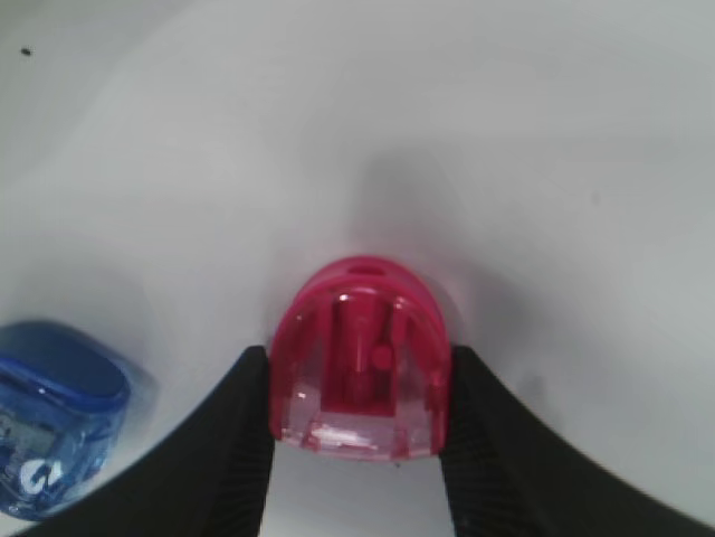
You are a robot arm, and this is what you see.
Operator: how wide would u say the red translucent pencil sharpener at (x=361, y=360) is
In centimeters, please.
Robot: roughly 3.5 cm
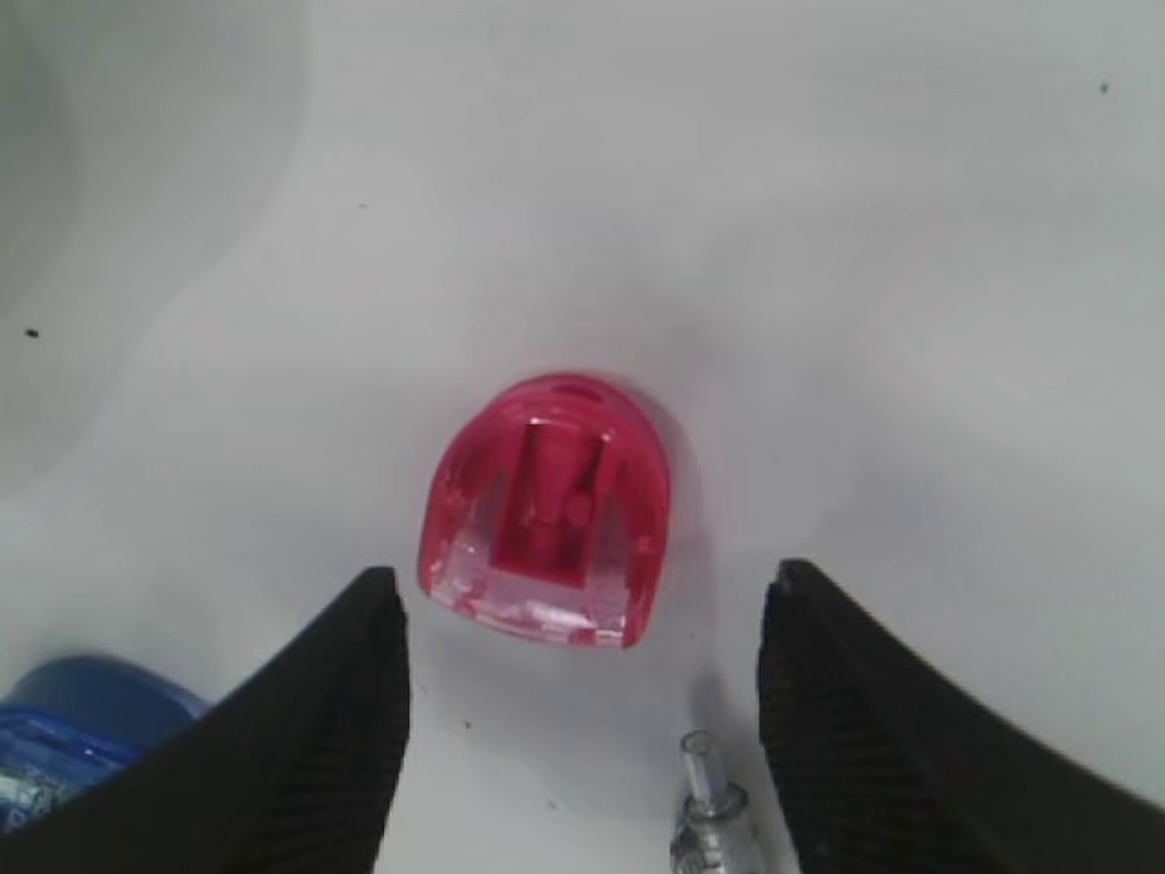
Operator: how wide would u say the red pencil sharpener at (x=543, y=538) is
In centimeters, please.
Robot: roughly 3.6 cm
